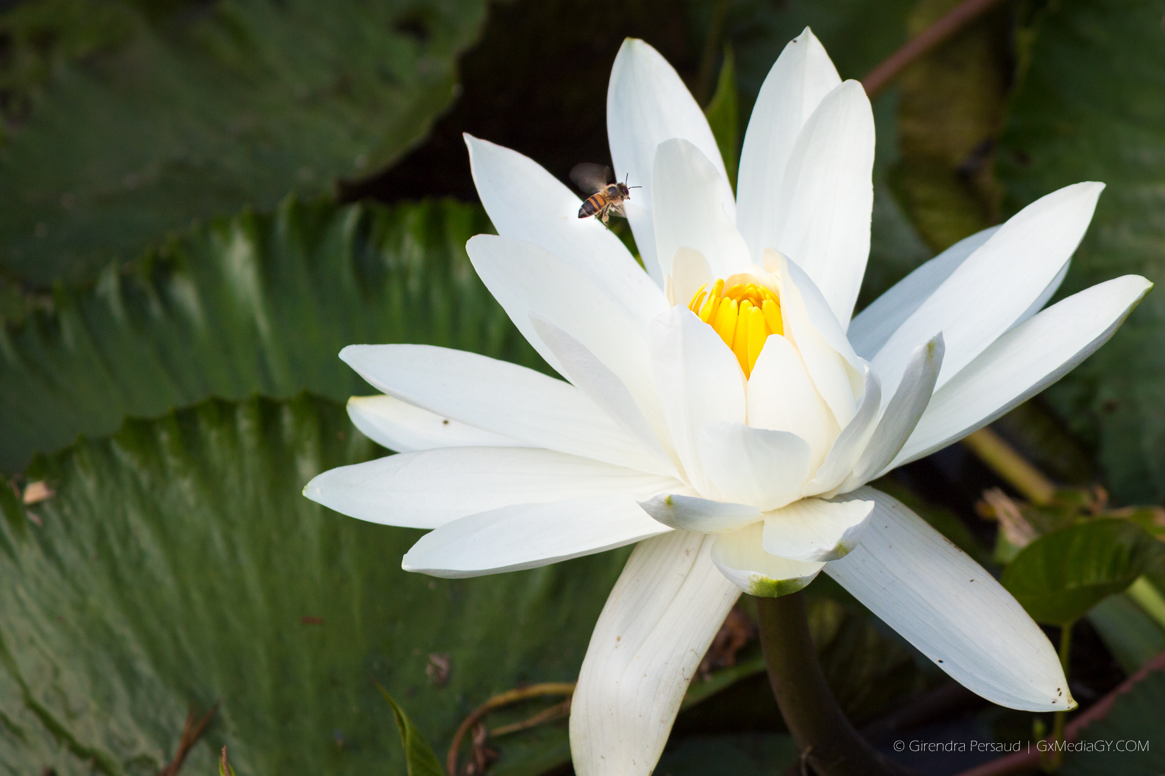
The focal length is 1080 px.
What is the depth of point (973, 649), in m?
0.198
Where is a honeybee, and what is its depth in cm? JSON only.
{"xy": [600, 190], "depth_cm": 26.2}
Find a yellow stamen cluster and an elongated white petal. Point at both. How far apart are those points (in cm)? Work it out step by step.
Yellow stamen cluster: at (740, 317), depth: about 21.6 cm
Elongated white petal: at (471, 482), depth: about 22.0 cm
Gap across the image: about 6.3 cm
Depth gap = 22.0 - 21.6 = 0.4 cm
Straight-line distance = sqrt(gap across the image^2 + depth gap^2) = sqrt(6.3^2 + 0.4^2) = 6.3 cm
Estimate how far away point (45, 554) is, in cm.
27.6
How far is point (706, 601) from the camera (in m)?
0.209
